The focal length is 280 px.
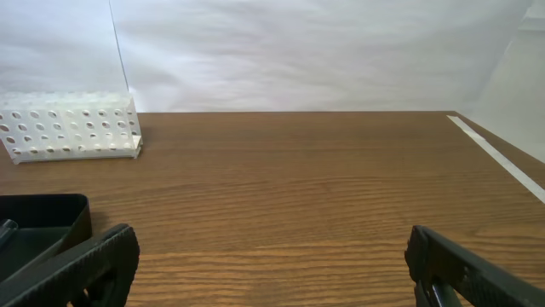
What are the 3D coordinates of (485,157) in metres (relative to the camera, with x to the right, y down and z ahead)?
(0.397, 0.002, 0.513)

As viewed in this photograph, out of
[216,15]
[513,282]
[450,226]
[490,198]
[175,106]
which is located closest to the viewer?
[513,282]

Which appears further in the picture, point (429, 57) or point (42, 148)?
point (429, 57)

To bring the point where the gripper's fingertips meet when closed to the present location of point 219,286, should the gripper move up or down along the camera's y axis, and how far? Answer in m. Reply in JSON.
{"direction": "down", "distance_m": 0.097}

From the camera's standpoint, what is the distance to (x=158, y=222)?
335 millimetres

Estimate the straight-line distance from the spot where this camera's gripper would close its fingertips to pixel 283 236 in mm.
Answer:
238

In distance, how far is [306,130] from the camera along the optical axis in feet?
1.87

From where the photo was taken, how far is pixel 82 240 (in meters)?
0.28

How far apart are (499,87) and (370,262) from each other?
2.053 feet

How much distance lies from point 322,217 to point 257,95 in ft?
1.16

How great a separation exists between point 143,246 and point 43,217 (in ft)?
0.40

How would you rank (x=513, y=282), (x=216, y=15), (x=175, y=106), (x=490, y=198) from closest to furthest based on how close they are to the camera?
(x=513, y=282) → (x=490, y=198) → (x=216, y=15) → (x=175, y=106)

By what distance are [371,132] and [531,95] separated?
0.35m

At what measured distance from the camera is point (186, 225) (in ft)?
1.09

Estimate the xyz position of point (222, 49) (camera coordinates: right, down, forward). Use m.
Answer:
(-0.100, -0.215, 0.556)

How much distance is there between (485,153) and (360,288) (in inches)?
16.93

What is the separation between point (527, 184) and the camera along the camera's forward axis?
0.45m

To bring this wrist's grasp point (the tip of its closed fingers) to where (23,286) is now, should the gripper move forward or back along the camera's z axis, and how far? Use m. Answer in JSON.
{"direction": "back", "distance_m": 0.039}

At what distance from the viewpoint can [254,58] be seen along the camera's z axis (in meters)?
0.57

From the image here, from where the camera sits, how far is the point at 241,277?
0.910 ft

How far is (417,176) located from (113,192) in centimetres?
45.7

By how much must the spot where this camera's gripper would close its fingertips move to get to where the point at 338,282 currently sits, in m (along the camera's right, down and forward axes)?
(0.065, 0.098, 0.180)

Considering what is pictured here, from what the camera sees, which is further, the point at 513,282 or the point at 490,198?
the point at 490,198

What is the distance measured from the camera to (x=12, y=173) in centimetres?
39.9

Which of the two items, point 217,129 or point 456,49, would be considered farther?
point 456,49

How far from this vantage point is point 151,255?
0.964 ft

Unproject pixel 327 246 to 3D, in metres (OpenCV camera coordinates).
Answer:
(0.062, 0.102, 0.317)
